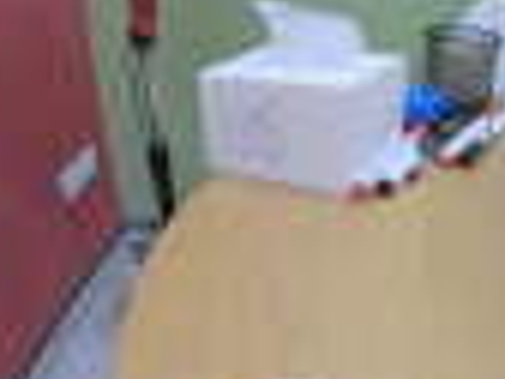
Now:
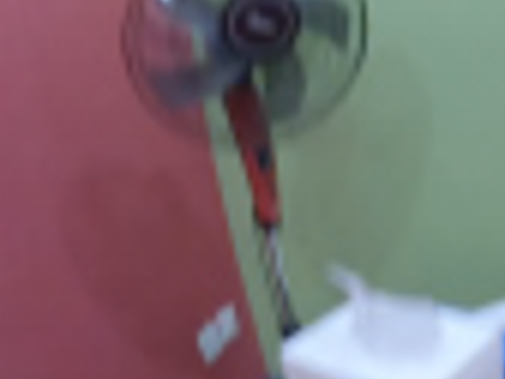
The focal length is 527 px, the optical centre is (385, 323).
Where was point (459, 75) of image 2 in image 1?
out of view
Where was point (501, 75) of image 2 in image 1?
out of view
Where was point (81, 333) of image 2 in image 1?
out of view
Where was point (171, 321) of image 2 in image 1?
[35, 159]
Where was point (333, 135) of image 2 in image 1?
out of view
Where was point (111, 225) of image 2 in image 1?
out of view
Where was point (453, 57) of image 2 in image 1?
out of view
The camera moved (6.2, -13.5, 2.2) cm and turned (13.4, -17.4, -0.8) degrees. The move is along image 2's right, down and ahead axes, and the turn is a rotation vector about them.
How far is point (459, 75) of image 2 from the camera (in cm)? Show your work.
Same point in image 1: out of view, so can't triangulate
Depth ≈ 114.0 cm
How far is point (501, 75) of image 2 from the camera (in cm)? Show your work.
Same point in image 1: out of view, so can't triangulate
Depth ≈ 111.0 cm
